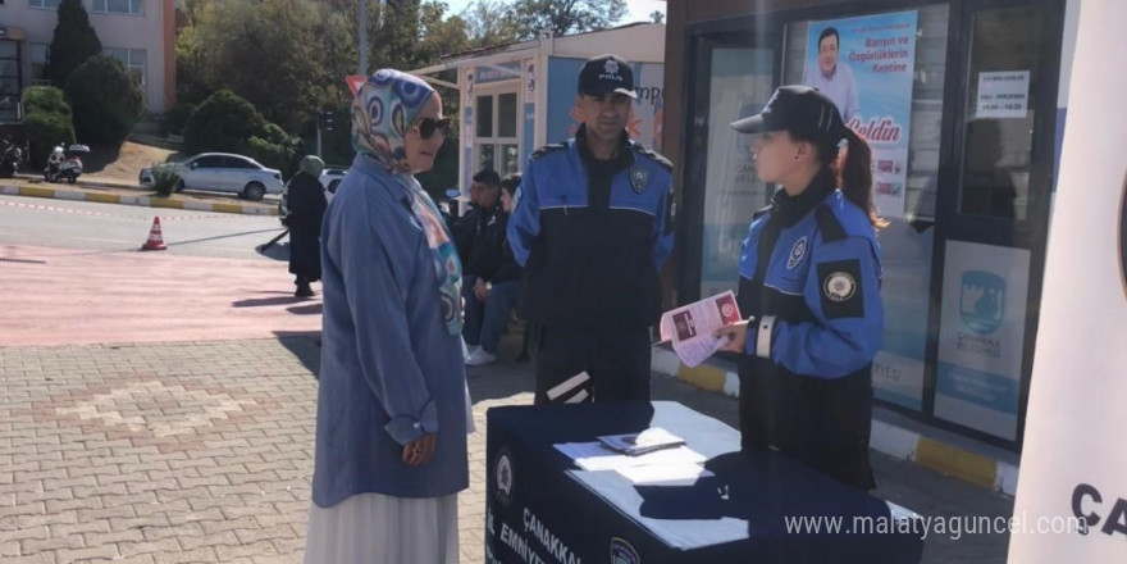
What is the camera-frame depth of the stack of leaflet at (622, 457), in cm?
252.1
